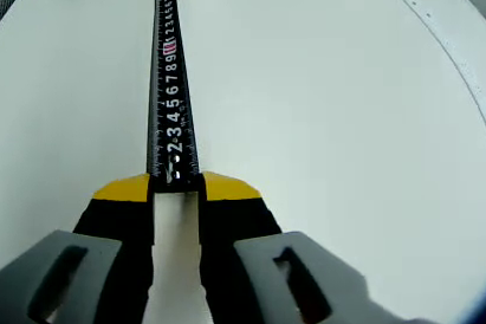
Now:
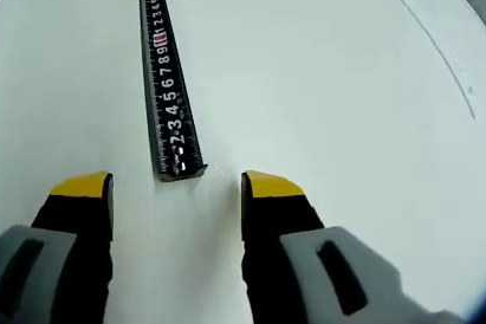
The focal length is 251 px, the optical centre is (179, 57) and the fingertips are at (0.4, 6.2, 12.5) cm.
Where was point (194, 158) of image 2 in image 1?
[190, 167]
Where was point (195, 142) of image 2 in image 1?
[194, 151]
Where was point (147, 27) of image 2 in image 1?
[158, 36]
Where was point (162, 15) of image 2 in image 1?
[174, 25]
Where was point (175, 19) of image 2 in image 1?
[187, 30]
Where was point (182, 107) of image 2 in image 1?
[184, 114]
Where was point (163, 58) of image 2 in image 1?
[171, 66]
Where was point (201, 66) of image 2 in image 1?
[208, 76]
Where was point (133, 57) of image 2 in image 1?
[140, 64]
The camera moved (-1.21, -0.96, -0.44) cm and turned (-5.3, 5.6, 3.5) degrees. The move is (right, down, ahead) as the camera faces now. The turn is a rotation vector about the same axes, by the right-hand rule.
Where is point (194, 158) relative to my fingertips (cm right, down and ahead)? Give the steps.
Same point in image 1: (190, 167)
Lens distortion: small
Corrected for the turn = (190, 167) rotated by (5.3, -5.6, -3.5) degrees = (171, 140)
Parallax in x = 171 − 194 = -23 px
Pixels from centre = 171 − 179 = -8 px
Depth = (focal length × move right − pixels from centre × move ahead) / parallax = (251 × (-1.21) − (-8) × (-0.44)) / (-23) = (-303.71 − 3.52) / (-23) = -307.23 / (-23) = 13.4 cm
Right of the camera ≈ 0.9 cm
Down from the camera ≈ 5.7 cm
Offset = (right, down, depth) − fingertips = (0.9, 5.7, 13.4) − (0.4, 6.2, 12.5) = (0.5, -0.5, 0.9) cm
Would closing now pinch that exact spot? maybe
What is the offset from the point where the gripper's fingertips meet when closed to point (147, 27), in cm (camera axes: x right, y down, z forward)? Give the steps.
Same point in image 1: (158, 36)
Lens distortion: small
Corrected for the turn = (158, 36) rotated by (5.3, -5.6, -3.5) degrees = (131, 14)
Parallax in x = 131 − 147 = -16 px
Pixels from centre = 131 − 179 = -48 px
Depth = (focal length × move right − pixels from centre × move ahead) / parallax = (251 × (-1.21) − (-48) × (-0.44)) / (-16) = (-303.71 − 21.12) / (-16) = -324.83 / (-16) = 20.3 cm
Right of the camera = (x − centre x) × depth / focal length = (147 − 179) × 20.3 / 251 = -2.6 cm
Down from the camera = (y − centre y) × depth / focal length = (27 − 57) × 20.3 / 251 = -2.4 cm
Offset = (right, down, depth) − fingertips = (-2.6, -2.4, 20.3) − (0.4, 6.2, 12.5) = (-3.0, -8.6, 7.8) cm
Would closing now pinch that exact spot? no
